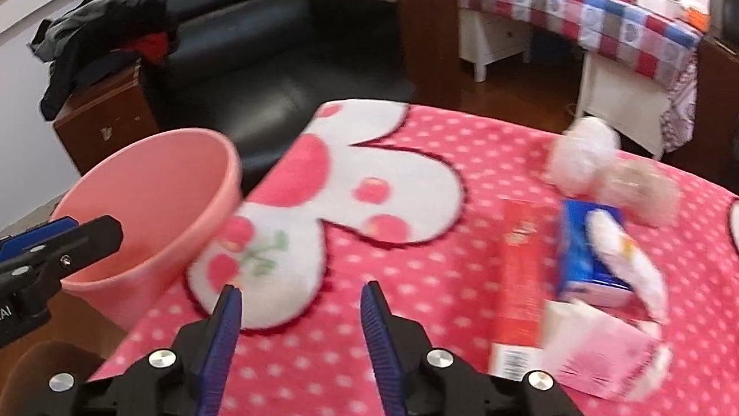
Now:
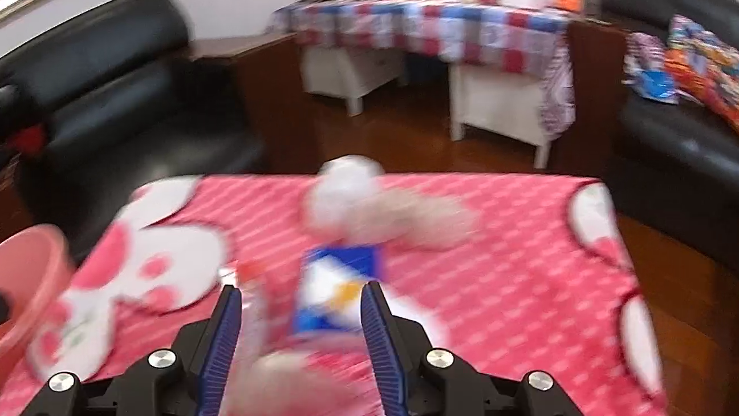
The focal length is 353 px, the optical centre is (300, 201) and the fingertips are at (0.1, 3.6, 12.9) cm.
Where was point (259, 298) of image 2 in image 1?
[534, 240]
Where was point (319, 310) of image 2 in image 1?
[607, 260]
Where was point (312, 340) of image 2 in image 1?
[591, 291]
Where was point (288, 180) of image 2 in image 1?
[510, 127]
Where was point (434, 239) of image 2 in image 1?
[653, 215]
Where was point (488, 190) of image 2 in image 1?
[679, 182]
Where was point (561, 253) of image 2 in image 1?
[725, 253]
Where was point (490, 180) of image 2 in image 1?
[678, 173]
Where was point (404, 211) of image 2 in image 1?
[648, 180]
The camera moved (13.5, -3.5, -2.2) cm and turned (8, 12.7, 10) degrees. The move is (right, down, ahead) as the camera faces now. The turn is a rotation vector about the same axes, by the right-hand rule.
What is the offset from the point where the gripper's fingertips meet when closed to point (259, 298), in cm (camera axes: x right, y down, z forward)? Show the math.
In image 1: (534, 240)
Lens distortion: too large to triangulate
Depth by eye ~ 22.5 cm
Right of the camera = (x - centre x) * depth / focal length = (259 - 300) * 22.5 / 353 = -2.6 cm
Down from the camera = (y - centre y) * depth / focal length = (298 - 201) * 22.5 / 353 = 6.2 cm
From the fingertips = (right, down, depth) - fingertips = (-2.6, 6.2, 22.5) - (0.1, 3.6, 12.9) = (-2.7, 2.6, 9.6) cm
Between the fingers? no
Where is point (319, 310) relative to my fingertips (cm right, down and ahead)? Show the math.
In image 1: (607, 260)
Lens distortion: too large to triangulate
Depth by eye ~ 21.4 cm
Right of the camera ~ 1.2 cm
Down from the camera ~ 6.8 cm
From the fingertips = (right, down, depth) - fingertips = (1.2, 6.8, 21.4) - (0.1, 3.6, 12.9) = (1.1, 3.2, 8.5) cm
Between the fingers? no
